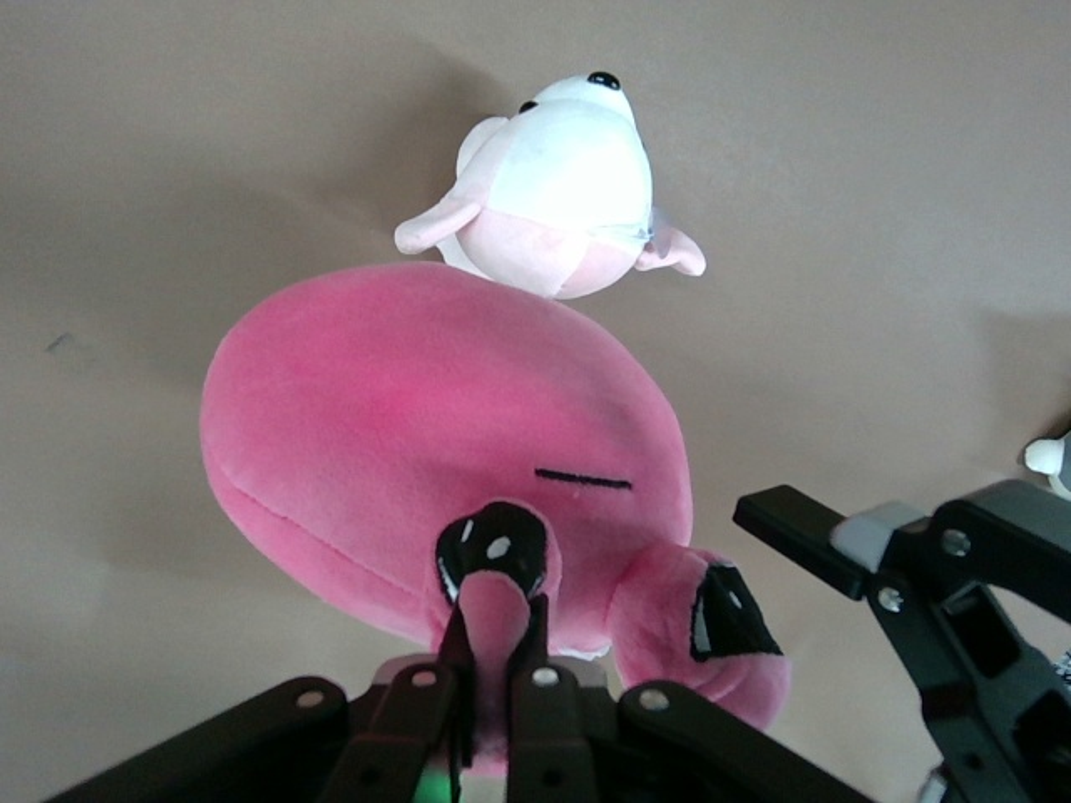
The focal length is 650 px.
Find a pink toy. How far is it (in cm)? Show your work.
Pixel: (429, 439)
Endpoints: (401, 635), (642, 370)
Span in pixels = sqrt((642 - 401)^2 + (635 - 370)^2) = 358 px
Actual span ≈ 11.0 cm
Distance from the camera = focal length * actual span / span in pixels = 650 * 11.0 / 358 = 20.0 cm
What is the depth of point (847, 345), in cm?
59.5
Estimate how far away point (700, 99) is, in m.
0.456
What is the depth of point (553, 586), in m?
0.159
